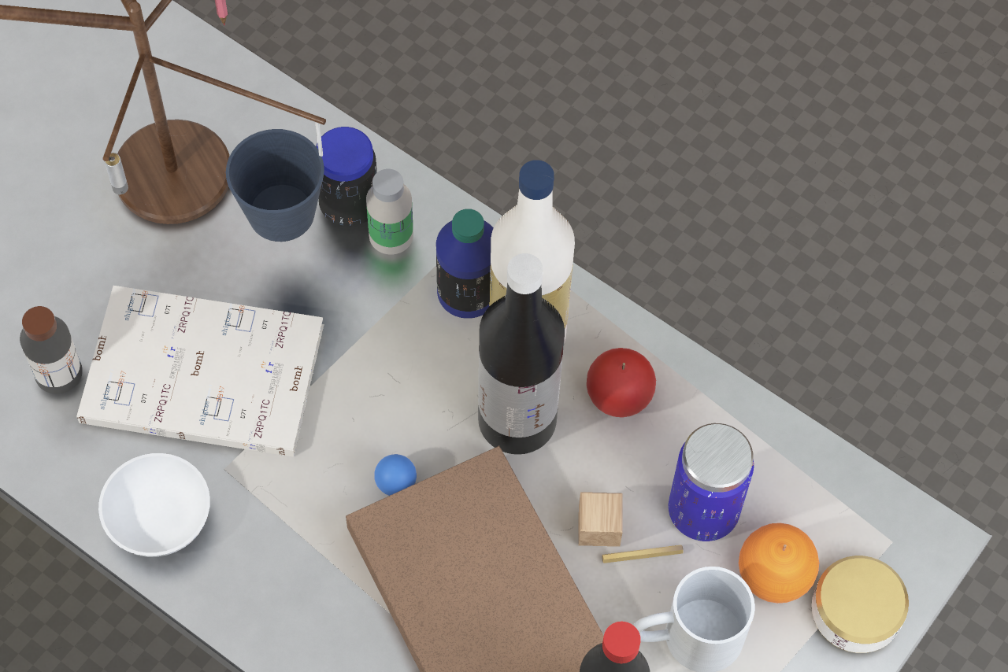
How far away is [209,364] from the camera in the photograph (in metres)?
2.061

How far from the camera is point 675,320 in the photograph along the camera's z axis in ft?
9.704

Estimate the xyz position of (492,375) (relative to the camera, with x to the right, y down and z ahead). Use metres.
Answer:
(-0.010, 0.036, 1.909)

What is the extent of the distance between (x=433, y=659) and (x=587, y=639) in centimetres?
14.0

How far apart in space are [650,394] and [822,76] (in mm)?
1245

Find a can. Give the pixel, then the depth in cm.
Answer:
(860,604), 194.1 cm

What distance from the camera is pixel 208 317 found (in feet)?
6.839

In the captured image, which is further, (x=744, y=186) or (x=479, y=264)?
(x=744, y=186)

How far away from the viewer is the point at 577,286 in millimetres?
2126

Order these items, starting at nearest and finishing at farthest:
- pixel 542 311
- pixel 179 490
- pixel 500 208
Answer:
pixel 542 311, pixel 179 490, pixel 500 208

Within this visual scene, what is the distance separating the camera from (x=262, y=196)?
6.749 feet

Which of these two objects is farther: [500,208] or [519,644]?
[500,208]

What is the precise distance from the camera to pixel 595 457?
6.696 ft

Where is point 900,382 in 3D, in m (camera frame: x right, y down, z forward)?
(0.543, 0.063, 2.921)

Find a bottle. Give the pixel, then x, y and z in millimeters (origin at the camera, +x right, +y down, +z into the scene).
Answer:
(520, 363), at (14, 24, 1870)

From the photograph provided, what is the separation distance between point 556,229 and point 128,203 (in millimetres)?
494

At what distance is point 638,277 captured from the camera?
9.802 feet

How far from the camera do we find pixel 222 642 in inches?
76.89

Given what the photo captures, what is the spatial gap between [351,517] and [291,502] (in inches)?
2.87
